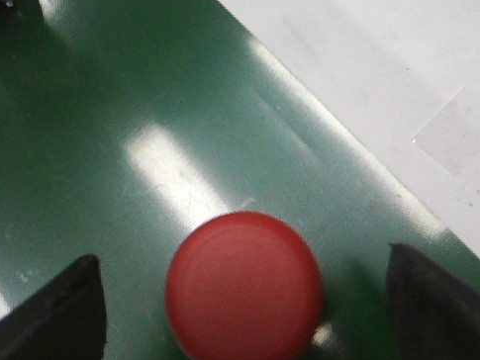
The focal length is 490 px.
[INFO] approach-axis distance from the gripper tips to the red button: 0.3 inches
